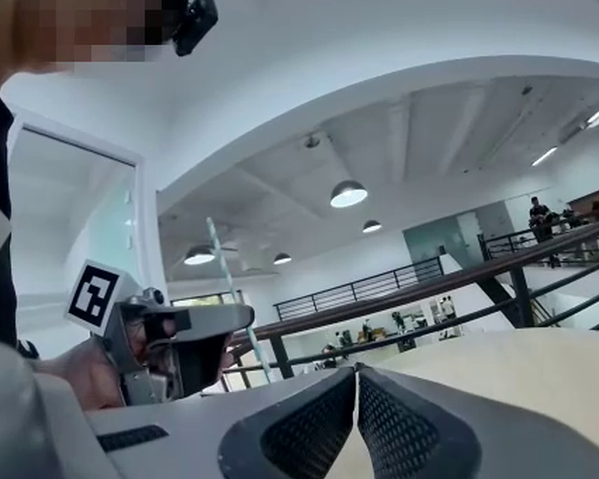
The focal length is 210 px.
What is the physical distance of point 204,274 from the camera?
5.006 meters

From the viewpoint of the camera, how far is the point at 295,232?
22.708 feet

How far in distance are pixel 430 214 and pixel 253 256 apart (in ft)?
16.352

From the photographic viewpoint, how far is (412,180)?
18.498 feet

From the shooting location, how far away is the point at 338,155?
397.5 cm

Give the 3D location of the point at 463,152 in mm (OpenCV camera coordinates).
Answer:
(4036, -2395, 4230)

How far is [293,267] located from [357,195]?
181.60 inches

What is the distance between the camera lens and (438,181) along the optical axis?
5.385 meters

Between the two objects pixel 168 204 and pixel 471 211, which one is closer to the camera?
pixel 168 204

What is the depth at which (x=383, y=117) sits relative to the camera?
3.167 metres

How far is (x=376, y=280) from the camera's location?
19.438ft

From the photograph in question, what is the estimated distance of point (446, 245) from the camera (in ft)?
17.407

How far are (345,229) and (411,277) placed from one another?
2.491m

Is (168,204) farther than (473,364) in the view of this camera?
Yes

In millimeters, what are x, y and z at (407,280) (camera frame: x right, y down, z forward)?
(3145, 1206, 5651)

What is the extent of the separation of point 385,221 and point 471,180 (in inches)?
118.75

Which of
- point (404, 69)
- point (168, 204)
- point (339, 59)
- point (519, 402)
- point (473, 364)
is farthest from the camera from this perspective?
point (168, 204)

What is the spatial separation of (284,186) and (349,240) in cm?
279.5

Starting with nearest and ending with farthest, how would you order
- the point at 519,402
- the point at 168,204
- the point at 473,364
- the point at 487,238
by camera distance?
1. the point at 519,402
2. the point at 473,364
3. the point at 168,204
4. the point at 487,238

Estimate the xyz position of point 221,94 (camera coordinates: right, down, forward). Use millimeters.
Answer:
(-624, -1061, 1468)

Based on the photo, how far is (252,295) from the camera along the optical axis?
6660mm

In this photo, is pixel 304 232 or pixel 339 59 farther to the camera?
pixel 304 232

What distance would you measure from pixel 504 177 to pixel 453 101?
3.968m
